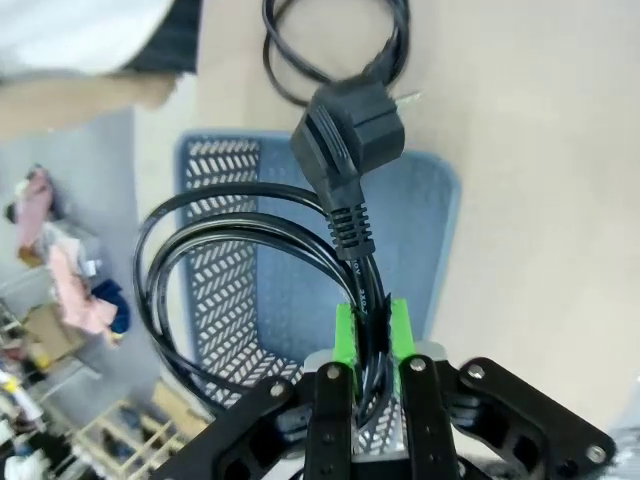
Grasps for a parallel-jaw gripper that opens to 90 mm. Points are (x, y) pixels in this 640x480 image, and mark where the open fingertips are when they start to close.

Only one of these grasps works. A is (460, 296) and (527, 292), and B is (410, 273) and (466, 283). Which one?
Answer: B

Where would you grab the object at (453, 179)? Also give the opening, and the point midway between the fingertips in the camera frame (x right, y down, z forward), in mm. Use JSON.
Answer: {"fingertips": [[424, 248], [464, 252]], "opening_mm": 29, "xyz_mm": [89, 3, 253]}

